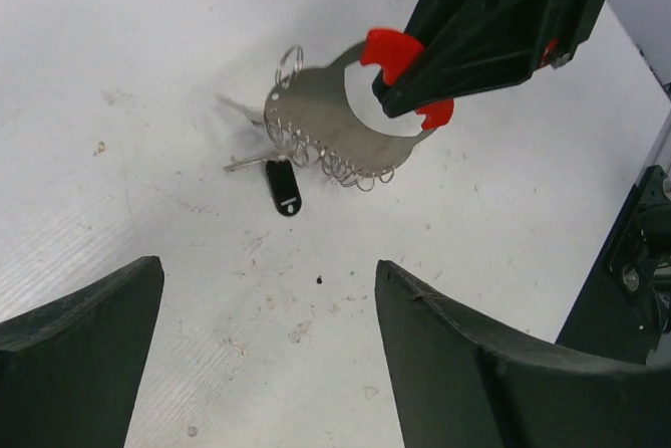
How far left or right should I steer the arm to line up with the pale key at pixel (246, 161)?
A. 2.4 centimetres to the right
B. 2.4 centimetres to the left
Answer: B
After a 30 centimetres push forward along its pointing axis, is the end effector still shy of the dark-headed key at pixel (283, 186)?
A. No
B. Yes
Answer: A
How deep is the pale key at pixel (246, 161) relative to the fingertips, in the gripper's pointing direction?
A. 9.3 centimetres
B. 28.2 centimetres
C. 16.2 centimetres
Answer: C
